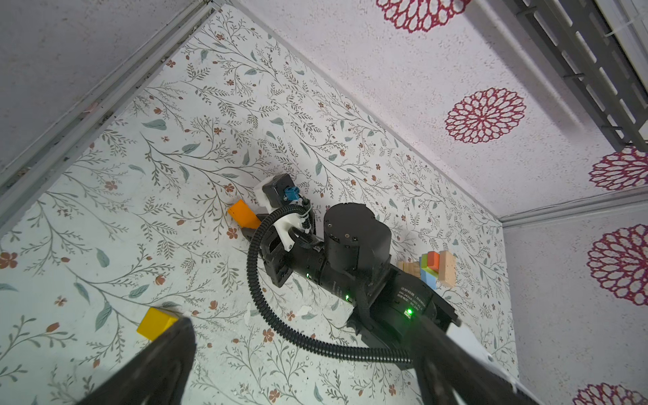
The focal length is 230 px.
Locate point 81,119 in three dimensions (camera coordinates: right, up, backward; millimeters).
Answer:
(-348, 117, -354)

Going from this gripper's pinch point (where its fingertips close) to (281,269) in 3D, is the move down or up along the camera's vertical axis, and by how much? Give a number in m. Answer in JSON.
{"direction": "down", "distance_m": 0.039}

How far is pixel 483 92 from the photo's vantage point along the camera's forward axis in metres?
0.564

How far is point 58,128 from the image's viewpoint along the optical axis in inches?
13.50

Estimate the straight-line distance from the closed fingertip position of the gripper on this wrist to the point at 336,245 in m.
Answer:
0.145

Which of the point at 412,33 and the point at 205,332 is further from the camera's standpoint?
the point at 412,33

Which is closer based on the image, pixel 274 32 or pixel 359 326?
pixel 359 326

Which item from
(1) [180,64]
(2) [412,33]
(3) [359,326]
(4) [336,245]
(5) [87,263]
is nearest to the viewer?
(4) [336,245]

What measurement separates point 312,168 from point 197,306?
321 mm

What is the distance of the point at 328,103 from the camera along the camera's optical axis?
591 mm

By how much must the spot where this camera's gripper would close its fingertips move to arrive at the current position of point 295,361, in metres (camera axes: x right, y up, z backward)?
(-0.017, -0.196, -0.279)

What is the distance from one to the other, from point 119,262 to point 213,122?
25.7 cm

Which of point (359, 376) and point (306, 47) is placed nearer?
point (359, 376)

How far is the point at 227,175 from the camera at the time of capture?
0.410m

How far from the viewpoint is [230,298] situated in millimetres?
355

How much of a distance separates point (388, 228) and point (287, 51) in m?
0.528

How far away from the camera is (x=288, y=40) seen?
0.609m

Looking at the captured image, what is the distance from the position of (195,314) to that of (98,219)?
178 millimetres

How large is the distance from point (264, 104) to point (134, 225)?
0.323 meters

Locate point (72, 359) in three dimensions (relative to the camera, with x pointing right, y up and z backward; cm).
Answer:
(-26.7, -17.2, -26.1)

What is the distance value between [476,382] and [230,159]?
0.422 meters

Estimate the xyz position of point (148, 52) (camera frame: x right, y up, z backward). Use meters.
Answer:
(-0.297, 0.263, -0.433)

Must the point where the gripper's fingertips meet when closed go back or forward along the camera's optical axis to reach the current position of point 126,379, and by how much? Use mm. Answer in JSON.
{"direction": "back", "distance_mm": 29}

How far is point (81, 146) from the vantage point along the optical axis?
0.327m

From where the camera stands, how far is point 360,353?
0.226 metres

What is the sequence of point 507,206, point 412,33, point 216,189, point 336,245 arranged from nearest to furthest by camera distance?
point 336,245
point 216,189
point 412,33
point 507,206

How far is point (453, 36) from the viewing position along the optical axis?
494mm
